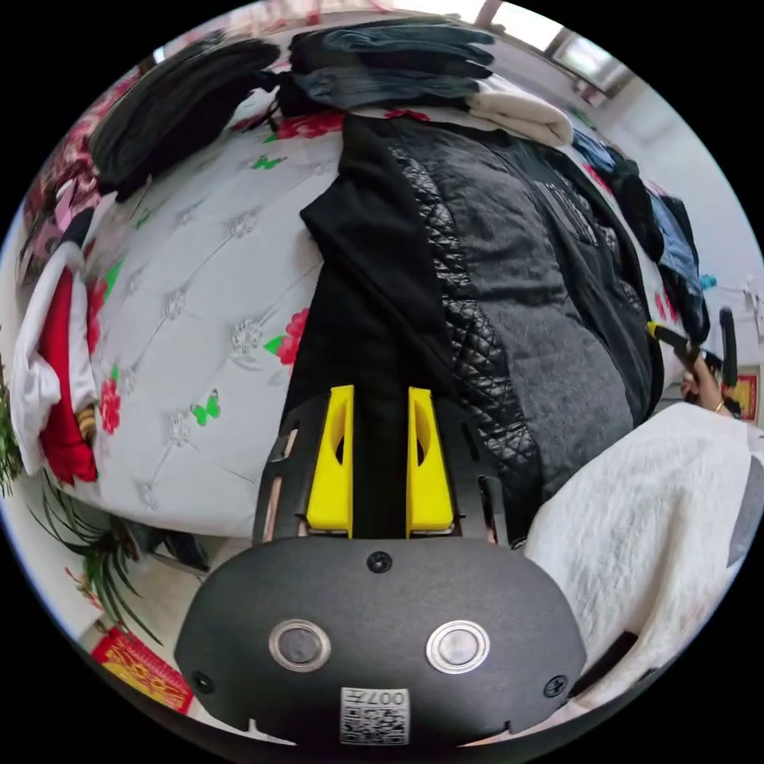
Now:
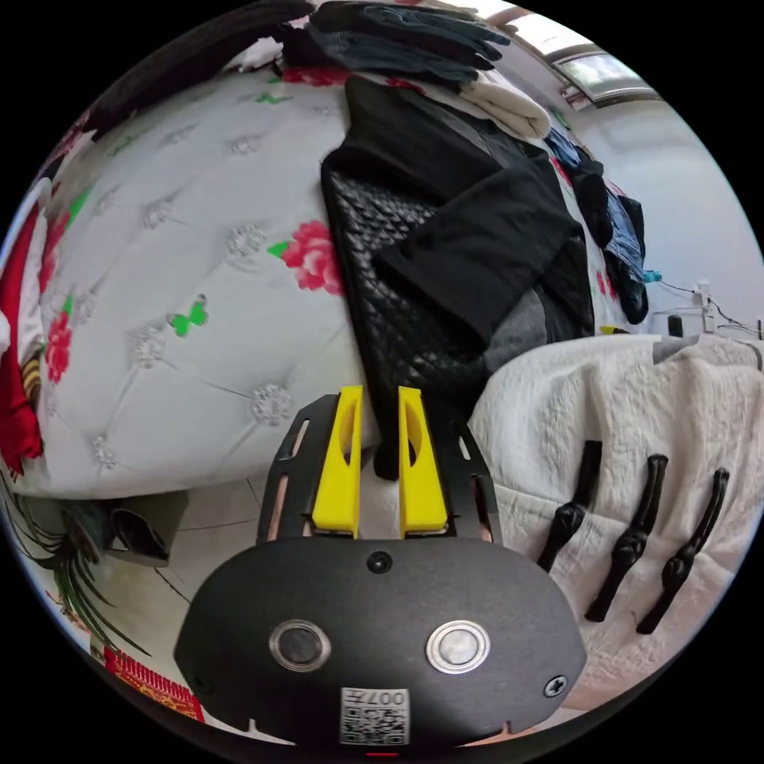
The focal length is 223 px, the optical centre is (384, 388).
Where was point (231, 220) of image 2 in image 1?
[233, 314]
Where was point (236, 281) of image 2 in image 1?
[240, 378]
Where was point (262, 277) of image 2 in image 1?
[261, 375]
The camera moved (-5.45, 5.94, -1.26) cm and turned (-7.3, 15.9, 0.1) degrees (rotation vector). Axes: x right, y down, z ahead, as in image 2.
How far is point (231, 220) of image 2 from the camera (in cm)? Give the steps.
Match in image 1: (233, 314)
Lens distortion: too large to triangulate
Depth ≈ 13.7 cm
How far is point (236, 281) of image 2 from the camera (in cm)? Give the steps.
Match in image 1: (240, 378)
Lens distortion: too large to triangulate
Depth ≈ 14.8 cm
